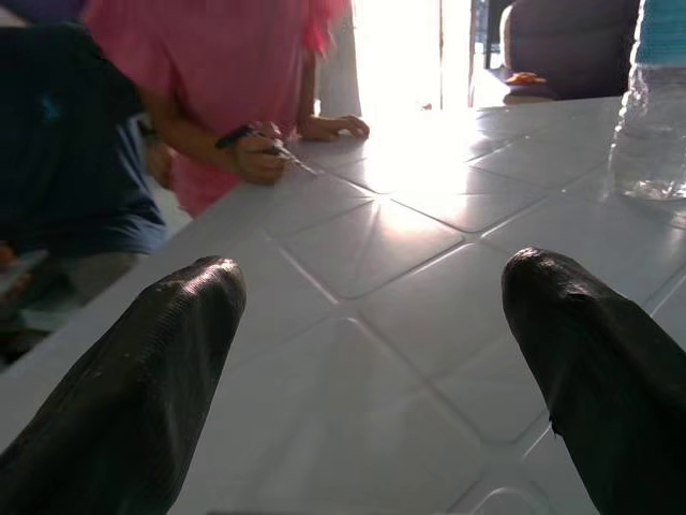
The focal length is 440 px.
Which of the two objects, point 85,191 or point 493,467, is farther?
point 85,191

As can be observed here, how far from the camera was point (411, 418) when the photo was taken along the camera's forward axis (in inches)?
7.00

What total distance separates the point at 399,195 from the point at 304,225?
10.1cm

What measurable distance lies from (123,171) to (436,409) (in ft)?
3.063

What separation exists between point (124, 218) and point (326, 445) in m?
0.901

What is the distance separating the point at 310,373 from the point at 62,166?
35.66 inches

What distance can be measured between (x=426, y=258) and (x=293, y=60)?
59.8 cm

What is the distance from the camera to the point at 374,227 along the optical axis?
14.17 inches

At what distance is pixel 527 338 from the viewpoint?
89mm

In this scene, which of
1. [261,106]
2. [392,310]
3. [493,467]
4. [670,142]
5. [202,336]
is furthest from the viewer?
[261,106]

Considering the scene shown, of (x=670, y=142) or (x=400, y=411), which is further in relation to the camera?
(x=670, y=142)

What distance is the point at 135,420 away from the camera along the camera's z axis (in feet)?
0.199

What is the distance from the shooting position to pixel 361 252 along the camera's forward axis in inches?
12.60

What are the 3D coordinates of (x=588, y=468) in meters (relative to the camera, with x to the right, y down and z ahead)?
(0.040, 0.035, 0.072)

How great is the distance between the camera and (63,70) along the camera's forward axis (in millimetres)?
862

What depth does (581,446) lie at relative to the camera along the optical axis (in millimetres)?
73

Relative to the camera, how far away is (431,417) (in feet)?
0.578

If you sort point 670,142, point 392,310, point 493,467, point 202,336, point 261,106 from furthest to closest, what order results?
1. point 261,106
2. point 670,142
3. point 392,310
4. point 493,467
5. point 202,336

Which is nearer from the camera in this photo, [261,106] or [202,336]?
[202,336]

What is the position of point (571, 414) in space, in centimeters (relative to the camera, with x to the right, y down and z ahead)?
(3.9, 2.7, 7.5)

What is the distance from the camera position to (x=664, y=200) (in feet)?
1.093

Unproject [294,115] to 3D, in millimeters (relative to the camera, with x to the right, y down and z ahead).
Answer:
(-98, -261, 813)

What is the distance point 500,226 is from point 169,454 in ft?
1.009
